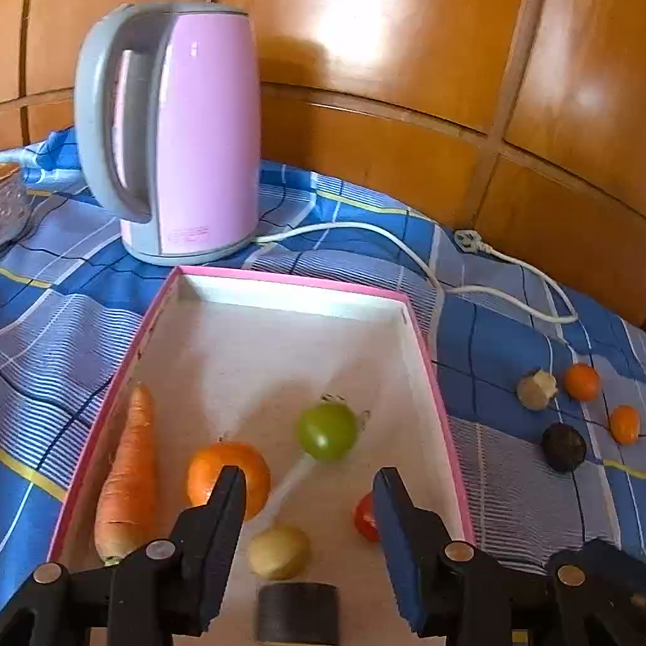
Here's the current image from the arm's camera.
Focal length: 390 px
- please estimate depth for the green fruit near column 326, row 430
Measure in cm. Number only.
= 20.1
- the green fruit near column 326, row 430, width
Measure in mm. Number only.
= 33
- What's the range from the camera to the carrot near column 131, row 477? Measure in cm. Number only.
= 16.5
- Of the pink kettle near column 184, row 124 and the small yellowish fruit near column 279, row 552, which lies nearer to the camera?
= small yellowish fruit
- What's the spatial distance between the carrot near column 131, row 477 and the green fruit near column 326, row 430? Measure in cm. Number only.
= 10.2
